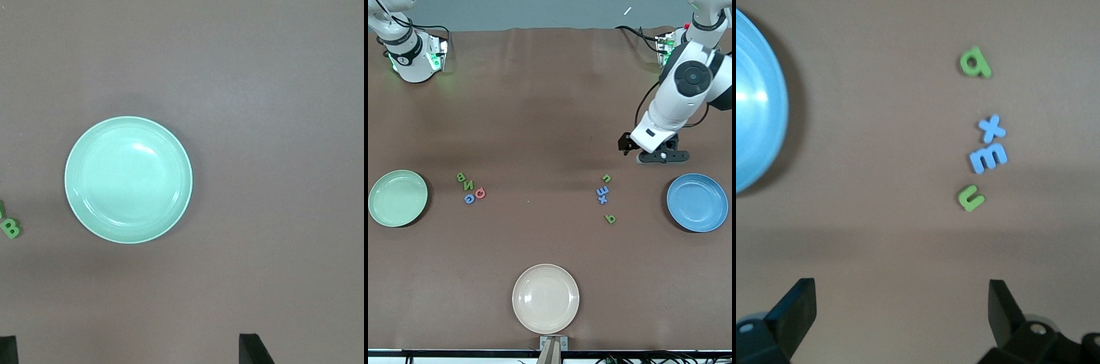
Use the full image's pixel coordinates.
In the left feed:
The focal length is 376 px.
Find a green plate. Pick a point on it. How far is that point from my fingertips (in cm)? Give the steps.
Where the fingertips would meet: pixel (128, 341), depth ≈ 16.4 cm
Green plate: pixel (130, 180), depth ≈ 60.1 cm
Ahead = object depth - fingertip depth = 60.1 - 16.4 = 43.7 cm
Right of the fingertips ≈ -2.6 cm
Down from the fingertips ≈ -9.9 cm
Total distance = √(ahead² + right² + down²) = √(43.7² + (-2.6)² + (-9.9)²) = 44.9 cm
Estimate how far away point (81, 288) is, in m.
0.635
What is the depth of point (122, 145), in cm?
59.2
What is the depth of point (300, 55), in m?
0.570
